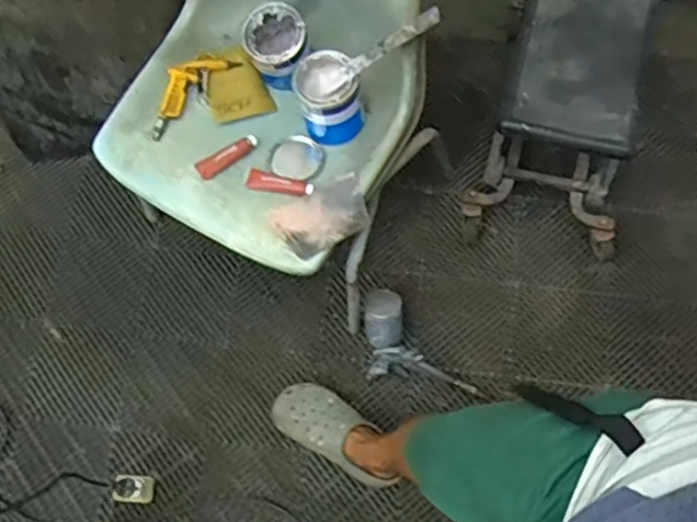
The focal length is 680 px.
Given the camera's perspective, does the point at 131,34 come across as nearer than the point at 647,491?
No

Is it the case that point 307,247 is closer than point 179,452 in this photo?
Yes

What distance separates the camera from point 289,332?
1.485 meters

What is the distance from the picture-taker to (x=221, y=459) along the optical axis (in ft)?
4.632

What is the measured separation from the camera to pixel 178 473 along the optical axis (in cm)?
140.2

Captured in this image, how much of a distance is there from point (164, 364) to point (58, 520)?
0.369 m

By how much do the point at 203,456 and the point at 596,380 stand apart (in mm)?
837

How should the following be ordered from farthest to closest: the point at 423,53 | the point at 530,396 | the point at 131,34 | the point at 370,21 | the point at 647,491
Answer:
1. the point at 131,34
2. the point at 370,21
3. the point at 423,53
4. the point at 530,396
5. the point at 647,491

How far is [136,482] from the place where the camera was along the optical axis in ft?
3.899

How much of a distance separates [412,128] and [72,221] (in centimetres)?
85.5

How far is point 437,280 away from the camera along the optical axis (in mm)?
1491

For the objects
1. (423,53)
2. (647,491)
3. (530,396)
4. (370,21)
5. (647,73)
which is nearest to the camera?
(647,491)

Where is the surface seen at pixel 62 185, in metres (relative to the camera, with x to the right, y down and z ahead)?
(-0.654, -0.173, 1.557)

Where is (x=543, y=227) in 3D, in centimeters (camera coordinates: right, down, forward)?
(43.3, -7.4, 151.4)

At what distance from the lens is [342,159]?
1.158m

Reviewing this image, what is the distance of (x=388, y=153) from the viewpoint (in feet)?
3.734

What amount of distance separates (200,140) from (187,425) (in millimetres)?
624

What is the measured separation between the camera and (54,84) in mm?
1429

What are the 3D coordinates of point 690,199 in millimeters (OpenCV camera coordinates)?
(779, -139, 1558)

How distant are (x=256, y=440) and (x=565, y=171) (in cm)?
85.9

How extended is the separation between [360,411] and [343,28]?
2.497 ft

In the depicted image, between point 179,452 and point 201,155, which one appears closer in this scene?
point 201,155

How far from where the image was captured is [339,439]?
130.7 centimetres
